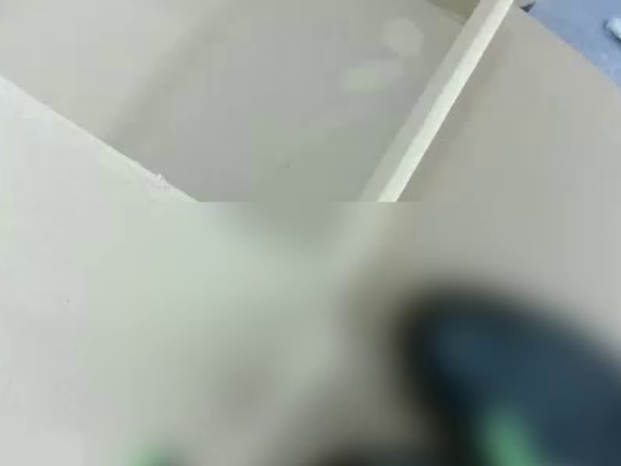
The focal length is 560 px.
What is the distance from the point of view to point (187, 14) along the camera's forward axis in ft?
0.99

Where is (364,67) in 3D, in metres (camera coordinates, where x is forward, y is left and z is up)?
(0.307, -0.030, 0.093)

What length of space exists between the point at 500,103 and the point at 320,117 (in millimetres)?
110

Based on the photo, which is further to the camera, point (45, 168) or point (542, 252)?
point (542, 252)

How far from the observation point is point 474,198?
297mm

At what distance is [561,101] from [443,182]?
105 mm

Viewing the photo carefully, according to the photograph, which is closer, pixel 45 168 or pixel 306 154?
pixel 45 168

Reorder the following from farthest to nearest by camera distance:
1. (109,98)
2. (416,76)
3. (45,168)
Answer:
(416,76) → (109,98) → (45,168)

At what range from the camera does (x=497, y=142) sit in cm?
30.8

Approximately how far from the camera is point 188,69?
0.29 metres

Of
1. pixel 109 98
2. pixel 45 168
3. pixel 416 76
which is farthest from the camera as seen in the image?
pixel 416 76

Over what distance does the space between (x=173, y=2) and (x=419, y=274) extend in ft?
0.68

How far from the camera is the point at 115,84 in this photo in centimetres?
28.6

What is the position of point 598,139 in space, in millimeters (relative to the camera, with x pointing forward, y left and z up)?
(320, -181, 61)

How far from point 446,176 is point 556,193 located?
0.07 metres

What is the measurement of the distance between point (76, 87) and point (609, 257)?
1.043 feet

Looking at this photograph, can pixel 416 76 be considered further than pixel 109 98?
Yes

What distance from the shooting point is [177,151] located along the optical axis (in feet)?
0.92

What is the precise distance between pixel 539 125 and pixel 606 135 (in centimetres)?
5.1

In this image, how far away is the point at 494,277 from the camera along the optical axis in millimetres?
288

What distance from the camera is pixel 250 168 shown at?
0.934ft

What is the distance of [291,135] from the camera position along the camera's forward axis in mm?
292

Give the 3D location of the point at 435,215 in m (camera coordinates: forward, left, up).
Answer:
(0.292, -0.066, 0.010)
